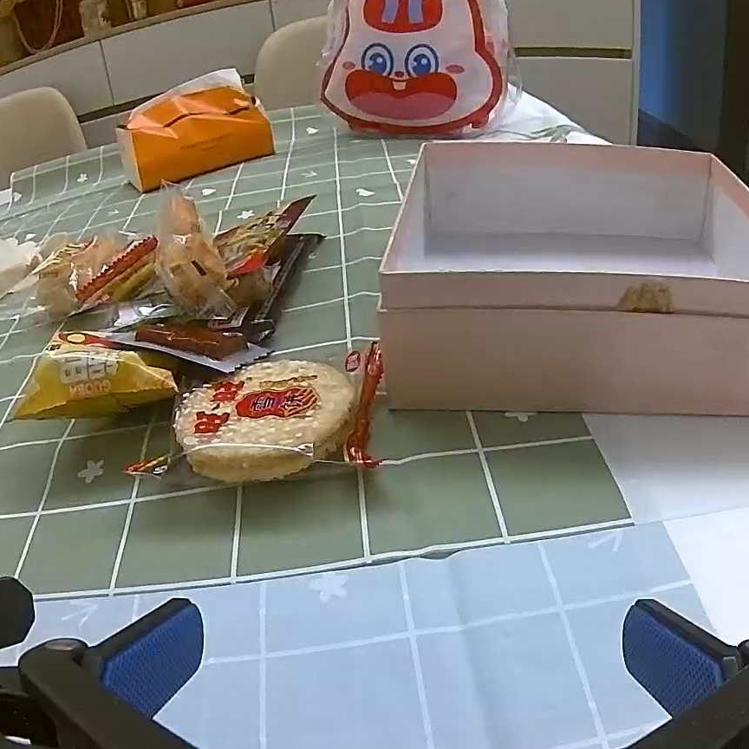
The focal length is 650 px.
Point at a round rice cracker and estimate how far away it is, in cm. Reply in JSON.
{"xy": [265, 432], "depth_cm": 25.2}
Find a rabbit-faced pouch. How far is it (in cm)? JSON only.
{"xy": [417, 61], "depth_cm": 58.9}
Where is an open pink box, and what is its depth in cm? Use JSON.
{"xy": [603, 300], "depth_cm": 24.8}
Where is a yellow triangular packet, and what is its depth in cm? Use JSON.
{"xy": [96, 384], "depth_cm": 27.4}
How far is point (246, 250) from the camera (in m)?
0.367
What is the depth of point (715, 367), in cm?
26.0
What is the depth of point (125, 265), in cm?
32.7
